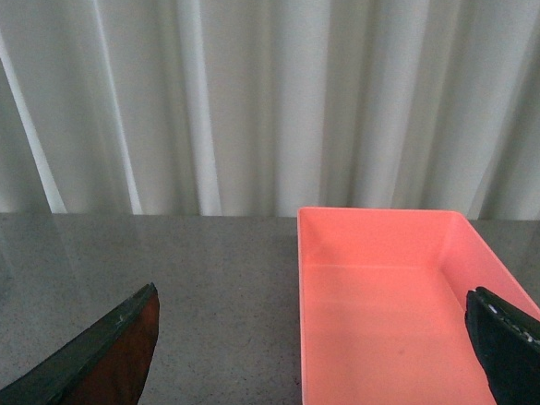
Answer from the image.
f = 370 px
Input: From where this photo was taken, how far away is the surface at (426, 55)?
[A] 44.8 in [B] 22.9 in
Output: B
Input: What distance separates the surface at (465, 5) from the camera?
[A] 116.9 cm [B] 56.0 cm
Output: B
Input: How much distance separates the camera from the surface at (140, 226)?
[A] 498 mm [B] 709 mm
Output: B
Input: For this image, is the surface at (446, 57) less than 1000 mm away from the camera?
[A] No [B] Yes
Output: B
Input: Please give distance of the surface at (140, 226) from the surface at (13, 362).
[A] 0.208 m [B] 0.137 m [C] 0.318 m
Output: C
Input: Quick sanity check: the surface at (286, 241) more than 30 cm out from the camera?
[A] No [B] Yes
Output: B
